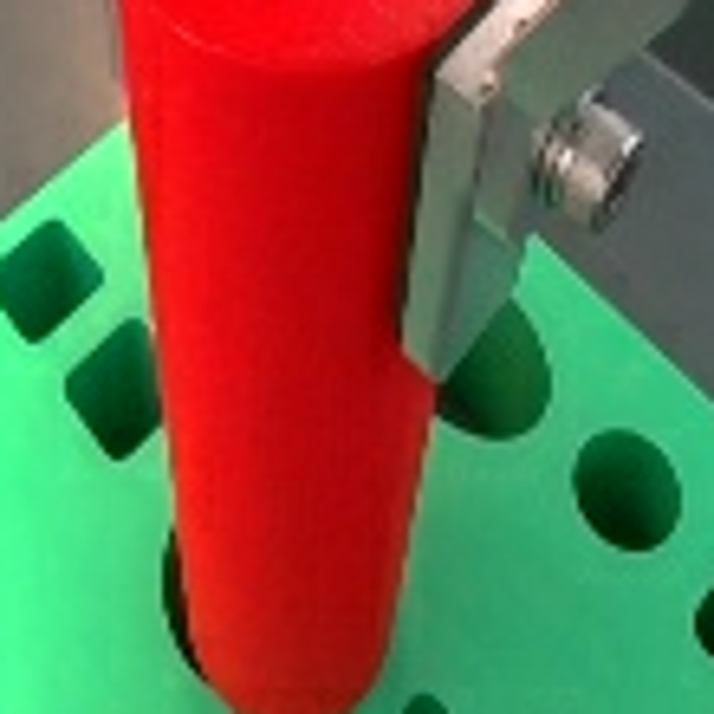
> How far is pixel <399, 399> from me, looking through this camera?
15 centimetres
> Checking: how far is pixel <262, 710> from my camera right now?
22 centimetres
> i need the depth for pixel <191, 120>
12 centimetres
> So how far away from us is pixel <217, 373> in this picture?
14 centimetres
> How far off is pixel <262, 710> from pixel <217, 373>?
9 centimetres
